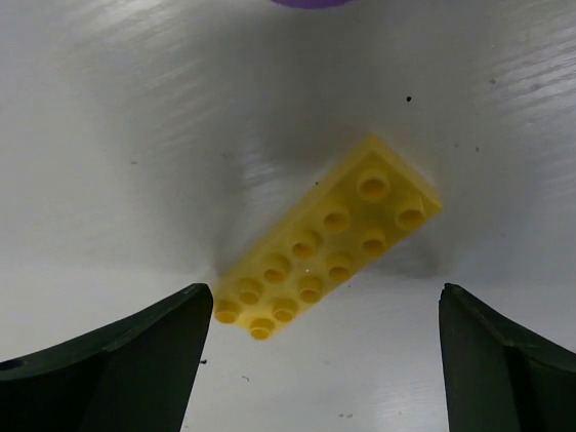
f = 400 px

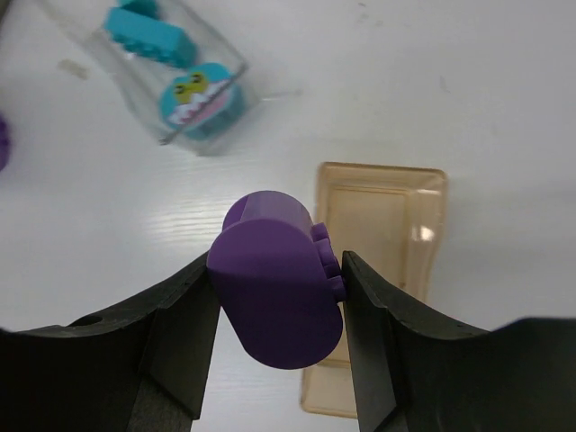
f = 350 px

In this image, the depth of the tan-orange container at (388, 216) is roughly 28.1 centimeters.
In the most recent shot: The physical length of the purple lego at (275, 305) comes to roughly 7.0 centimeters.
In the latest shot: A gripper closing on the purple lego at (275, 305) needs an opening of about 4.4 centimeters.
